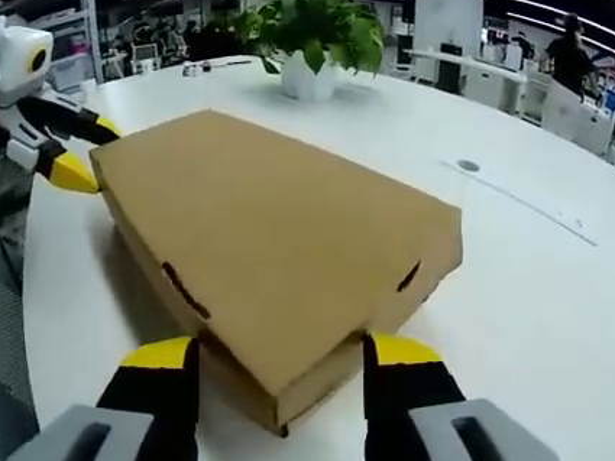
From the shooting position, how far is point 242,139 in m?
0.241

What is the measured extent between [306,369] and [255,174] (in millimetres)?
134

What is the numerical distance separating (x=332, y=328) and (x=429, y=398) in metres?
0.046

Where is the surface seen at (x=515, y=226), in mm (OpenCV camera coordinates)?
(260, 0, 316)

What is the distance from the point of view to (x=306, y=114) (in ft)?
1.990

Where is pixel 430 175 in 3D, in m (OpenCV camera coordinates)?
(0.177, -0.075, 0.407)

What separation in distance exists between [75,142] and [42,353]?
1.828 feet

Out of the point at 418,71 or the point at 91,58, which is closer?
the point at 91,58

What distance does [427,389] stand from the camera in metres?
0.072

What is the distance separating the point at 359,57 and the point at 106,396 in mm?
736

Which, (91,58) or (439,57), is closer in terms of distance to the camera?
(91,58)

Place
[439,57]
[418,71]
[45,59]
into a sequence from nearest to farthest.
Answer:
[45,59] → [439,57] → [418,71]

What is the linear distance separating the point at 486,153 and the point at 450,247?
1.432 feet

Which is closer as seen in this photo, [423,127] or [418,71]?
[423,127]

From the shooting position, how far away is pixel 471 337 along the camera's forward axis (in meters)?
0.204

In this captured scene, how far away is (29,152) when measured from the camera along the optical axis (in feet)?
0.531

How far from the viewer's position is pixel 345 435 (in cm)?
15.1

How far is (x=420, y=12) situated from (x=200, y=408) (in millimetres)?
6169

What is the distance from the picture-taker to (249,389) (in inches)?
3.94

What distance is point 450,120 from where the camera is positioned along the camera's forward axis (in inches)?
25.04

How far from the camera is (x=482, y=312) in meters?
0.221

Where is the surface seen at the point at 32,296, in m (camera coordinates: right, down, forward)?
(-0.260, 0.073, 0.199)

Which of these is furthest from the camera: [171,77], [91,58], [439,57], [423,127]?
[439,57]
